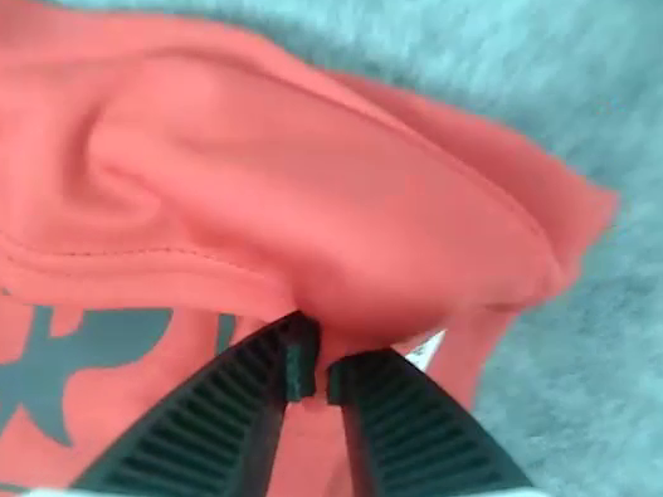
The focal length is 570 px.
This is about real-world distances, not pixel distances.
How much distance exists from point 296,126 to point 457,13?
1.98 inches

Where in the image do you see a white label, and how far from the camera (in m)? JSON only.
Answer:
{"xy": [425, 346], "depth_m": 0.144}

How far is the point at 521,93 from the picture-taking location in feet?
0.47

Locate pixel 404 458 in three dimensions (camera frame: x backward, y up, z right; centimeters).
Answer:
(-8.9, -3.3, 1.1)

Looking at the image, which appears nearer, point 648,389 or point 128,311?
point 128,311

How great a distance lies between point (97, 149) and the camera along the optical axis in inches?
5.07

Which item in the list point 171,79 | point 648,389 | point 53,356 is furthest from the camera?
point 648,389

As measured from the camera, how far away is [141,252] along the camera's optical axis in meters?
0.14

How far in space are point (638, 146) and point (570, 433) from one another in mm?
85

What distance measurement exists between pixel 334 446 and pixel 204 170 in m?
0.08

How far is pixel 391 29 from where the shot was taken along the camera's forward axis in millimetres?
138

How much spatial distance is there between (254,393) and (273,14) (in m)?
0.09

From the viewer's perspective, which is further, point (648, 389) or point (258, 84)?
point (648, 389)

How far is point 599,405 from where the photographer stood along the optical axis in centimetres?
16.5

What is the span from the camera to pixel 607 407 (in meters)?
0.17

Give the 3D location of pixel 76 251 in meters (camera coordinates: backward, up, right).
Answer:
(-0.136, -0.001, -0.060)

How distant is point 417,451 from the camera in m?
0.09

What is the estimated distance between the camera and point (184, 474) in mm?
84
